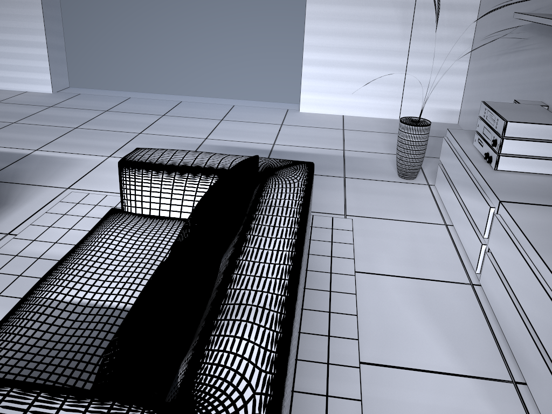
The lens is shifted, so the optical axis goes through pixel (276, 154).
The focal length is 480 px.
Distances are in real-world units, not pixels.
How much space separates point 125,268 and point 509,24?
11.3ft

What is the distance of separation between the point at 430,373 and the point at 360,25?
368 centimetres

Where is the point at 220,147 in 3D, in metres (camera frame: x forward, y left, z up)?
(3.98, 0.46, 0.06)

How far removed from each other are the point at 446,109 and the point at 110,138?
333cm

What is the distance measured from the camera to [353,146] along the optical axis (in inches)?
164

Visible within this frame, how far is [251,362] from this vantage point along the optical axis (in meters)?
1.05

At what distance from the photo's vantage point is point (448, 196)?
293 cm

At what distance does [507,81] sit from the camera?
3687mm

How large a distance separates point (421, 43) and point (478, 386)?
3675 mm

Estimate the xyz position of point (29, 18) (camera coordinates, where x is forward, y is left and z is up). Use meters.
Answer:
(5.18, 2.69, 1.48)

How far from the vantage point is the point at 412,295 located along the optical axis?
86.9 inches

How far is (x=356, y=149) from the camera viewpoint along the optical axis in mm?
4094

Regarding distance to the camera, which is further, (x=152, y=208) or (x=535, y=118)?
(x=535, y=118)

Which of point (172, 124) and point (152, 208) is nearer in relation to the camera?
point (152, 208)

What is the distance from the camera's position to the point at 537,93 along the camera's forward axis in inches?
124

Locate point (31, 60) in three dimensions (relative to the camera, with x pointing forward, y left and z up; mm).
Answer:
(5340, 2748, 1057)

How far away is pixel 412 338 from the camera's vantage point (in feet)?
6.36

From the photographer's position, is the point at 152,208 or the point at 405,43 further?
the point at 405,43

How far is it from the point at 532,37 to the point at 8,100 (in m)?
4.97

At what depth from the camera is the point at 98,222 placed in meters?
2.10

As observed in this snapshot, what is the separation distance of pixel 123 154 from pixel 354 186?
5.94ft

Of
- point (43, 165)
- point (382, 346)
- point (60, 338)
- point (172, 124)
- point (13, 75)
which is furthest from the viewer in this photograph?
point (13, 75)

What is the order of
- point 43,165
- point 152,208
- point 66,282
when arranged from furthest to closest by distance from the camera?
1. point 43,165
2. point 152,208
3. point 66,282
